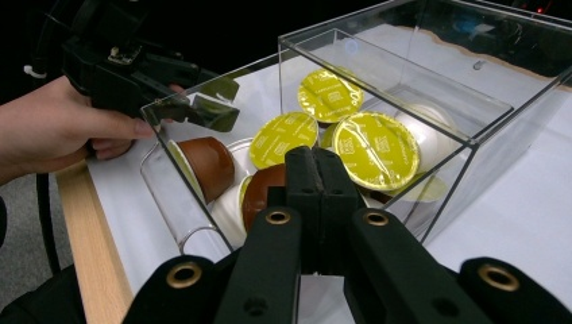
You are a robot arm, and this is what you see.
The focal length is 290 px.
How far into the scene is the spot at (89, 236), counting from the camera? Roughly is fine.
Its depth is about 25 centimetres.
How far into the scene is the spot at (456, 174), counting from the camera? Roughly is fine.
Its depth is about 15 centimetres.
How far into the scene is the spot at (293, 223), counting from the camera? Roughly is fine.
Its depth is about 7 centimetres.
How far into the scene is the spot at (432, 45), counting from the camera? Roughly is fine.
Its depth is about 32 centimetres.
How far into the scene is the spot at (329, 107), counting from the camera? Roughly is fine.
Its depth is about 23 centimetres.
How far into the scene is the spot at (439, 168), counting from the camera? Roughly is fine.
Its depth is about 13 centimetres.
